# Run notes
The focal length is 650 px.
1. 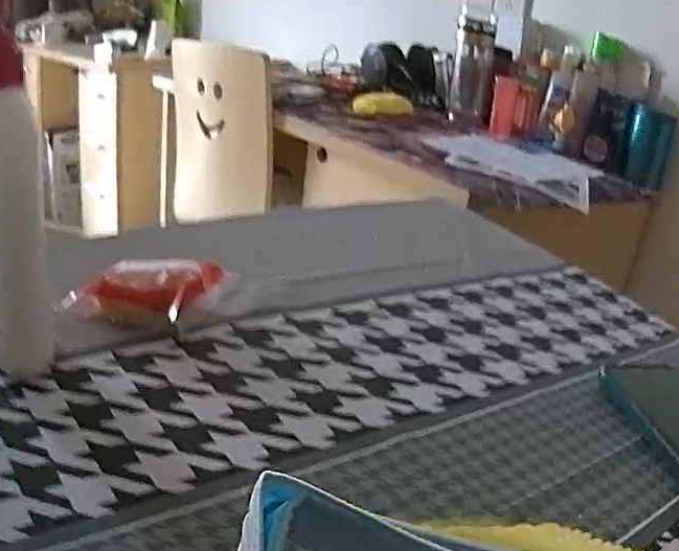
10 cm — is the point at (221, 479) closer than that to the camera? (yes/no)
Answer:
no
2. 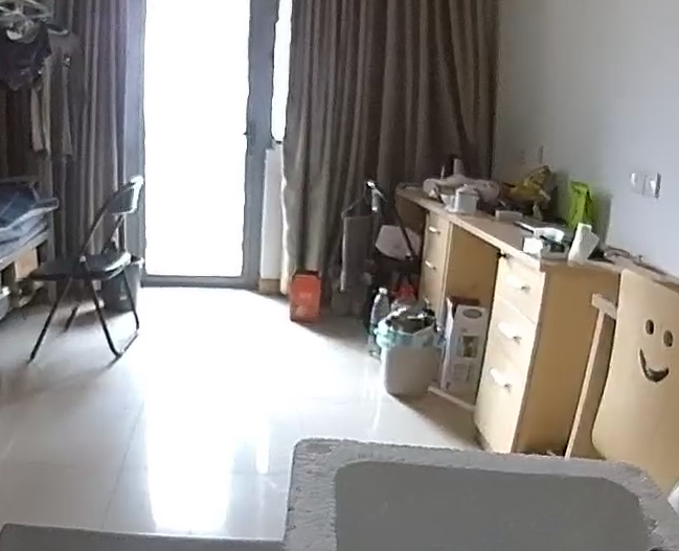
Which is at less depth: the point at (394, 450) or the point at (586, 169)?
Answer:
point at (394, 450)
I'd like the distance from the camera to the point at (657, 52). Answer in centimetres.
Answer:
203.1
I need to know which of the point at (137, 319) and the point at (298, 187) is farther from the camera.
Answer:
point at (298, 187)
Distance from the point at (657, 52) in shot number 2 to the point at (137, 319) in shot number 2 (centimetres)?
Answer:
258.3
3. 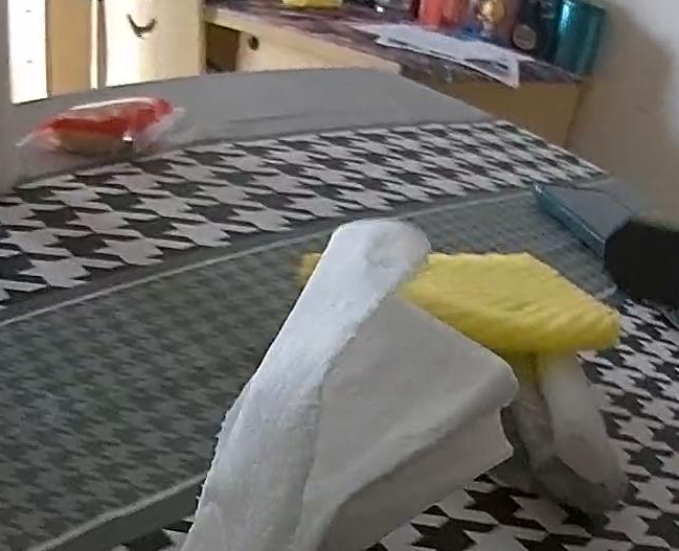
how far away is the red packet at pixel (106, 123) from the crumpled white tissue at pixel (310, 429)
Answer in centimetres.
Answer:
31.0
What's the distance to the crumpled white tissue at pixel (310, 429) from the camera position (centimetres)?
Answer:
10.8
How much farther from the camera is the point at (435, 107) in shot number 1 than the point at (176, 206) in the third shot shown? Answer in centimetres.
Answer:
100.3
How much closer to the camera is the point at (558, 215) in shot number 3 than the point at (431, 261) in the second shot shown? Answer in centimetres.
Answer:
245.0
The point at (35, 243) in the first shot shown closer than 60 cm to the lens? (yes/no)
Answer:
yes
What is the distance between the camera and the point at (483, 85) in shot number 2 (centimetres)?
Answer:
360.5
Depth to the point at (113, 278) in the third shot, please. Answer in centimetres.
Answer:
25.6
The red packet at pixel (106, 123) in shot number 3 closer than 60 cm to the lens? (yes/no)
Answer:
yes
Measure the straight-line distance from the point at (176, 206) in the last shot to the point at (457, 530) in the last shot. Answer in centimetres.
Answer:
21.7
